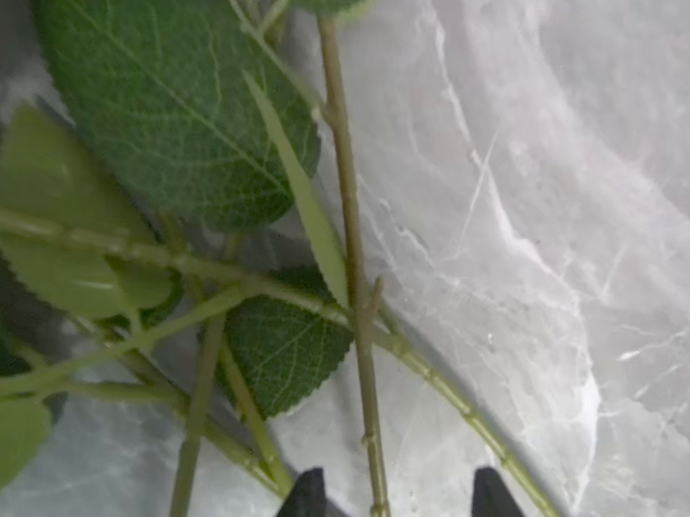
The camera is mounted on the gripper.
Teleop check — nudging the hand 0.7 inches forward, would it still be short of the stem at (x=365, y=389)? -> yes
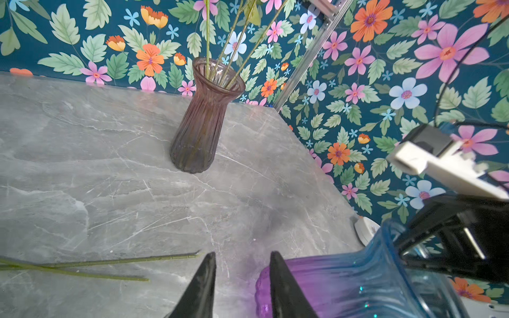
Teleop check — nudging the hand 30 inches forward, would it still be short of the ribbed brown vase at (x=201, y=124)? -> no
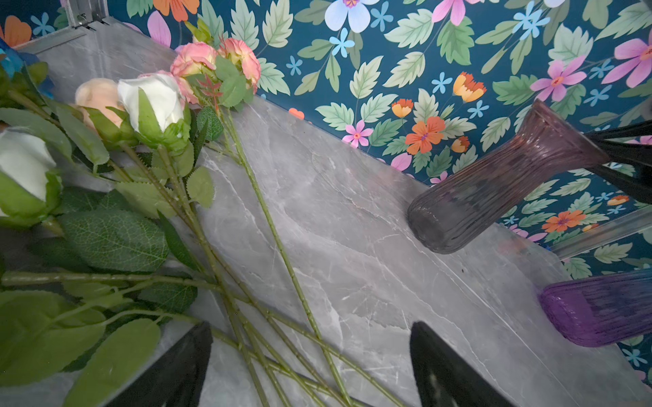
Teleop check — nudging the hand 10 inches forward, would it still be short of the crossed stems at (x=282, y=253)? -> no
